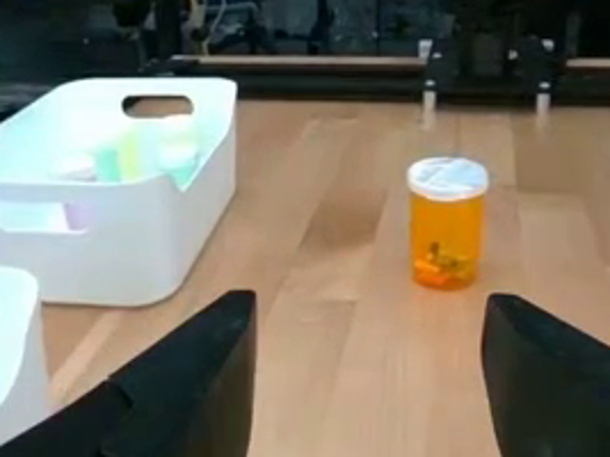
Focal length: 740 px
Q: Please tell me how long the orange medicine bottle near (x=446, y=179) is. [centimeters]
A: 8 cm
